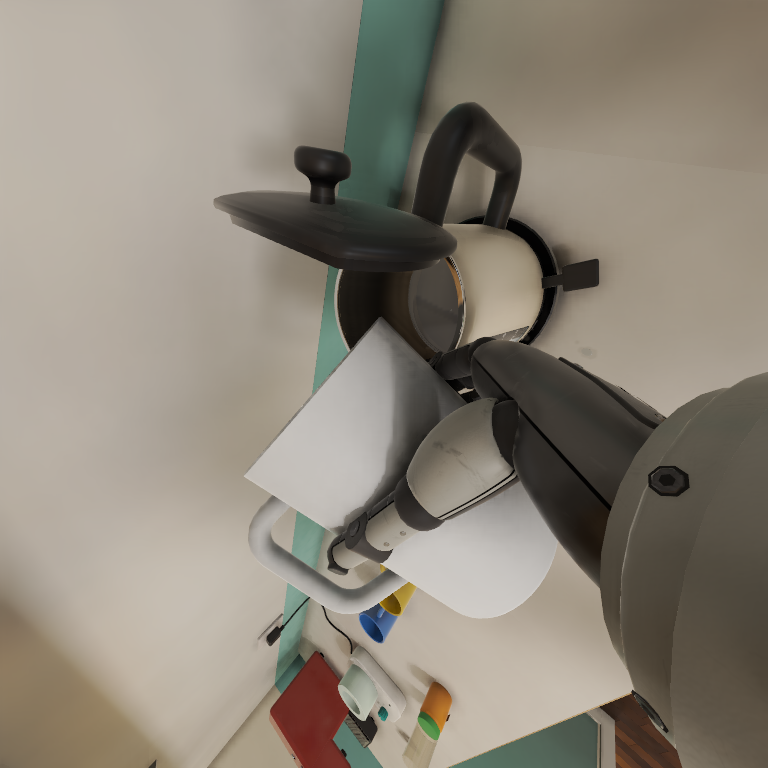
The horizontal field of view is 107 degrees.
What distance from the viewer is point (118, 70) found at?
166 millimetres

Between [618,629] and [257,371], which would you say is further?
[257,371]

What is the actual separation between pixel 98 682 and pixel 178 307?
0.558m

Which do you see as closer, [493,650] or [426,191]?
[426,191]

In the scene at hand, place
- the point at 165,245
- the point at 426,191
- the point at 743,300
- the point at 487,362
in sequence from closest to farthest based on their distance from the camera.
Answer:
the point at 487,362 < the point at 426,191 < the point at 165,245 < the point at 743,300

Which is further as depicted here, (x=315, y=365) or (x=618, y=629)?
(x=315, y=365)

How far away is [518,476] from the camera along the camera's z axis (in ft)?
0.221

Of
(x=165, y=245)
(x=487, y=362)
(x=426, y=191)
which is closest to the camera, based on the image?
(x=487, y=362)

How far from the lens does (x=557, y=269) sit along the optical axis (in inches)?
12.16

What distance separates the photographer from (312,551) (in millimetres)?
831

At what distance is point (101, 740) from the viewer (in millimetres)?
470

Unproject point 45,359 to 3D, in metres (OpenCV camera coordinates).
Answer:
(-0.241, -0.017, 0.201)

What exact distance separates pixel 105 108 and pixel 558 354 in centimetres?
43.7

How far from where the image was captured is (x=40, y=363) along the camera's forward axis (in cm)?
20.0

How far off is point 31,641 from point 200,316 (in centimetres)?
38.4

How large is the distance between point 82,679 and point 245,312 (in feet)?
1.754

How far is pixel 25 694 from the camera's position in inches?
12.49

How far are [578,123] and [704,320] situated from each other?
22.5cm

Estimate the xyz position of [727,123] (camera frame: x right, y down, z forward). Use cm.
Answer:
(27.6, -20.9, 22.6)

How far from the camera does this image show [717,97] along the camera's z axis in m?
0.225

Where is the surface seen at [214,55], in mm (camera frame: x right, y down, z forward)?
(-117, -226, 194)

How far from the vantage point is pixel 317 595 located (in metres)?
0.146

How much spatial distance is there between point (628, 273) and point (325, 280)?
33.6 centimetres
